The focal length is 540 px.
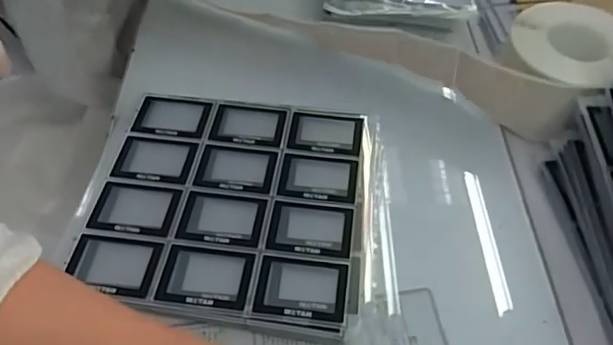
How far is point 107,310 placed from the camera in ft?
1.202

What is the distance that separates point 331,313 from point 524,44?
423mm

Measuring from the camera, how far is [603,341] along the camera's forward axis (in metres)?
0.519

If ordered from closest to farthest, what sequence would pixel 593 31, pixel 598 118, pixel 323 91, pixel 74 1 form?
pixel 598 118 → pixel 593 31 → pixel 323 91 → pixel 74 1

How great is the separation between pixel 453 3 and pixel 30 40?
26.71 inches

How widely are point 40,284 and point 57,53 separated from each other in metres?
0.659

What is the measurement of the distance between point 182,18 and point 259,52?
138 millimetres

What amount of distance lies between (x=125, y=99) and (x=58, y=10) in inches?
6.53

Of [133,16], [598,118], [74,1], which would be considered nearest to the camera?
[598,118]

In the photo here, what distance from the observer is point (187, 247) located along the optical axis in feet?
1.762

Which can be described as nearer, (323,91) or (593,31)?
(593,31)

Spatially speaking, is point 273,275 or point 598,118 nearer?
point 273,275

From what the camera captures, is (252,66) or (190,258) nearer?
(190,258)

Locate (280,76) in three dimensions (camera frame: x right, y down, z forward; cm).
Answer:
(-3.9, -14.6, 81.7)

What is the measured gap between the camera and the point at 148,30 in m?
0.871

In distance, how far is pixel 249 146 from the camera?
0.618 m

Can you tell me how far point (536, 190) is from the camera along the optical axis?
0.629m

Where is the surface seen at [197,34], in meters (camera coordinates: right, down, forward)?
(-0.171, -0.216, 0.847)

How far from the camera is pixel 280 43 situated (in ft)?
2.603

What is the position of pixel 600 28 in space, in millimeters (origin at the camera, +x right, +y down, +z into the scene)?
(366, -180, 657)

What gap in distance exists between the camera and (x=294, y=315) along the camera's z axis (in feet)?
1.621

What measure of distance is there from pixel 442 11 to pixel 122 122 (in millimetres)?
548

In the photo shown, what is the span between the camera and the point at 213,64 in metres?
0.862
